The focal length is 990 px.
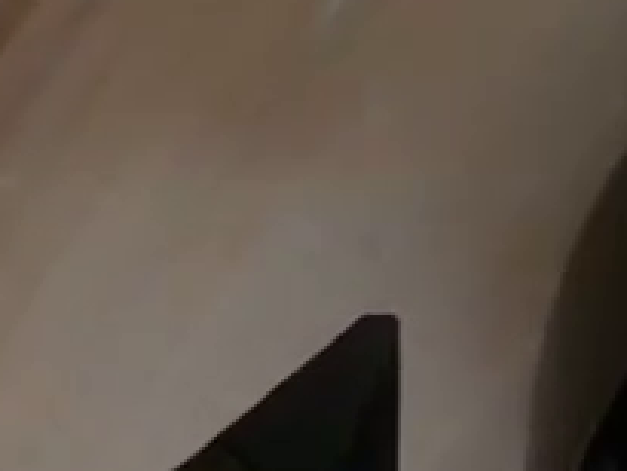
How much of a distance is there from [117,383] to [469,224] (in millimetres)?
57

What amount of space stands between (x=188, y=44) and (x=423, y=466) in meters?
0.077

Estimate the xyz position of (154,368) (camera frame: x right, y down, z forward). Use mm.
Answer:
(-23, 20, 151)

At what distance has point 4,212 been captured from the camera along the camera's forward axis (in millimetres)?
140

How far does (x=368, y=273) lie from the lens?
0.478ft

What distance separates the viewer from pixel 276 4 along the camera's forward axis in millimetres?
129

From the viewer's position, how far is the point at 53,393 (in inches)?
5.99

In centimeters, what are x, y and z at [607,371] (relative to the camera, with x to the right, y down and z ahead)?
(3.1, 1.4, 10.1)

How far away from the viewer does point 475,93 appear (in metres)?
0.135

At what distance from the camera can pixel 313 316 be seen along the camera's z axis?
148 millimetres

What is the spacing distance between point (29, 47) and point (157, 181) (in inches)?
0.95

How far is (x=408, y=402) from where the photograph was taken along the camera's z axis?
155 mm

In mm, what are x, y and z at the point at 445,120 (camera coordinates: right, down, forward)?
(18, -16, 136)

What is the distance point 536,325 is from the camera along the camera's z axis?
15.0cm

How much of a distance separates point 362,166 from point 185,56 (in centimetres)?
2.8

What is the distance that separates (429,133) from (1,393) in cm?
7.4

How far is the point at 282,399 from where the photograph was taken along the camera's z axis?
0.084 meters

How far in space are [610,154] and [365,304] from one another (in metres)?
0.042
